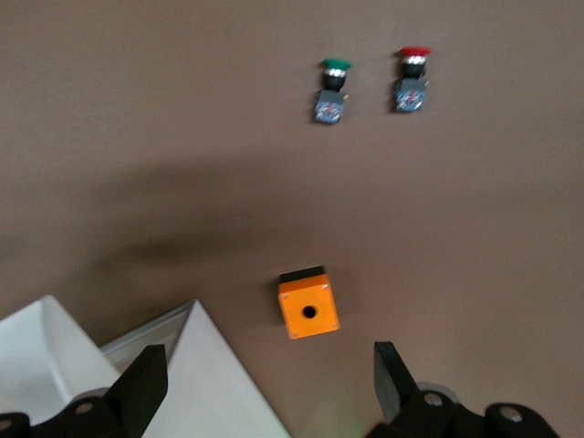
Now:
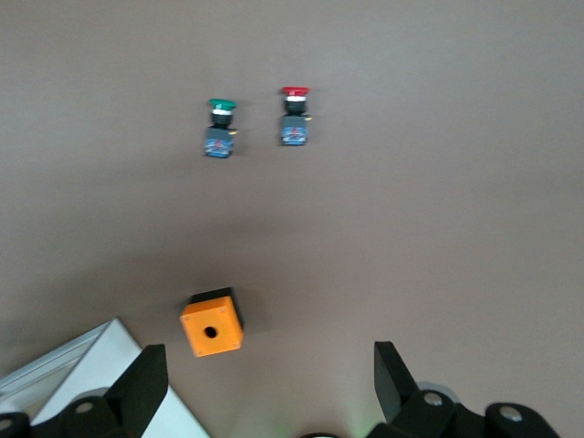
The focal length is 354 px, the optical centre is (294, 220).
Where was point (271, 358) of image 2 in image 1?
[358, 342]
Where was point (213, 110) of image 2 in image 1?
[327, 71]
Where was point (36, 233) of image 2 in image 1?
[120, 204]
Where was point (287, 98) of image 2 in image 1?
[406, 60]
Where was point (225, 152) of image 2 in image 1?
[337, 118]
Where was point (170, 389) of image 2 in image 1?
[246, 376]
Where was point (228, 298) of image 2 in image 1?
[326, 277]
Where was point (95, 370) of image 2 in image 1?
[191, 350]
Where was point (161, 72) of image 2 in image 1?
[271, 30]
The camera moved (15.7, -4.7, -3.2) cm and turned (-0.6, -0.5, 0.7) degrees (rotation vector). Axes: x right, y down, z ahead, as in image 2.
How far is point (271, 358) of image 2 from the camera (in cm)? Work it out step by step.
In image 1: (358, 342)
Lens distortion: small
With the camera's turn undone = (358, 342) rotated by (0.6, 0.5, -0.7) degrees = (362, 337)
Disparity in x = 362 − 271 = 91 px
Pixels from centre = 362 − 294 = 68 px
Depth = (focal length × move right − pixels from centre × move ahead) / disparity = (354 × 15.7 − 68 × (-3.2)) / 91 = (5557.8 − (-217.6)) / 91 = 5775.4 / 91 = 63.5 cm
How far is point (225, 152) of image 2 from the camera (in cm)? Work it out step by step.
In image 1: (337, 118)
Lens distortion: small
With the camera's turn undone = (337, 118) rotated by (0.6, 0.5, -0.7) degrees = (339, 113)
Disparity in x = 339 − 225 = 114 px
Pixels from centre = 339 − 294 = 45 px
Depth = (focal length × move right − pixels from centre × move ahead) / disparity = (354 × 15.7 − 45 × (-3.2)) / 114 = (5557.8 − (-144)) / 114 = 5701.8 / 114 = 50.0 cm
